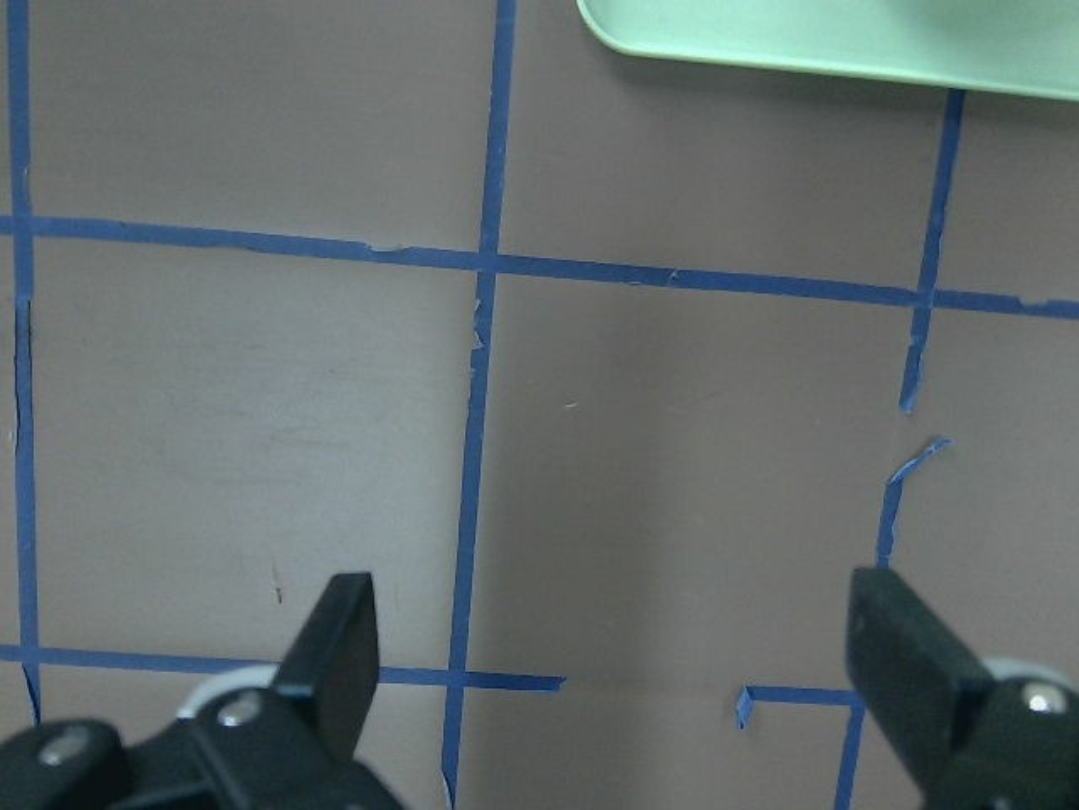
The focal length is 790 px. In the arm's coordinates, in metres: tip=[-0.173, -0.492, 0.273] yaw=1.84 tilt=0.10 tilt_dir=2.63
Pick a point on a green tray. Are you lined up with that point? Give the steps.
Green tray: pixel (1005, 46)
Where the gripper would land: (550, 405)
Gap right in the picture ≈ 0.240 m
Gap up in the picture ≈ 0.186 m
Picture right, in the arm's axes = (cos(yaw), sin(yaw)) = (cos(1.84), sin(1.84)) = (-0.266, 0.964)
Picture up, in the arm's axes = (-sin(yaw), cos(yaw)) = (-0.964, -0.266)
Move = gap right × picture right + gap up × picture up = 0.240 × (-0.266, 0.964) + 0.186 × (-0.964, -0.266) = (-0.243, 0.182) m
Goal = tip + move = (-0.173, -0.492) + (-0.243, 0.182) = (-0.416, -0.310) m
Distance to move = √((-0.243)² + 0.182²) = 0.304 m
Lined up (within 0.02 m)? 0.304 ≥ 0.02, so no
